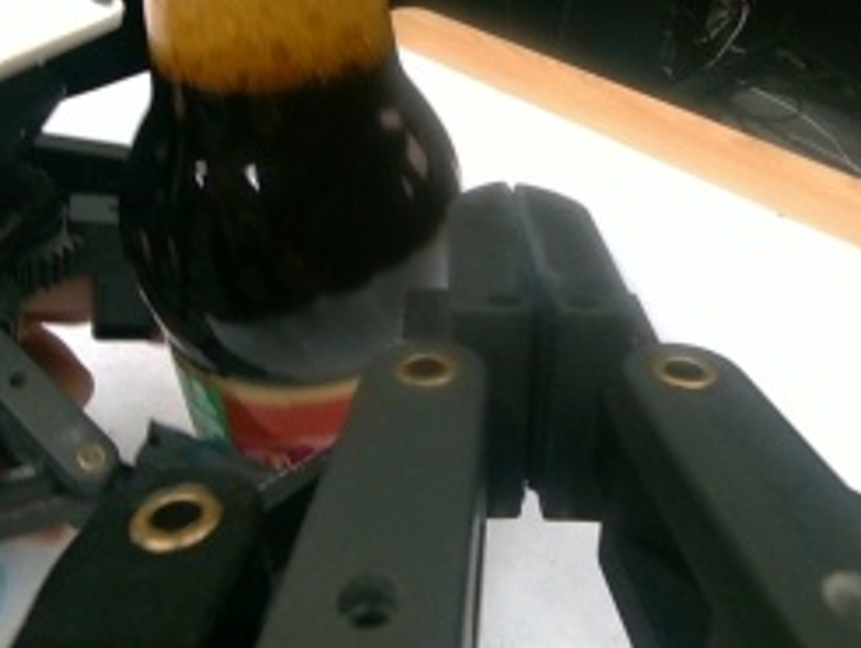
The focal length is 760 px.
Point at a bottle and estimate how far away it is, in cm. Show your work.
Position in the image: (288, 197)
Endpoints: (133, 141), (437, 115)
Apparent span = sqrt((437 - 133)^2 + (141 - 115)^2) = 305 px
Physical span: about 5.2 cm
Depth = focal length * physical span / apparent span = 760 * 5.2 / 305 = 13.0 cm
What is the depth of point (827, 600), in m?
0.046
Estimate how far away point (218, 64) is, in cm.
11.3
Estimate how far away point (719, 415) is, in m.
0.064
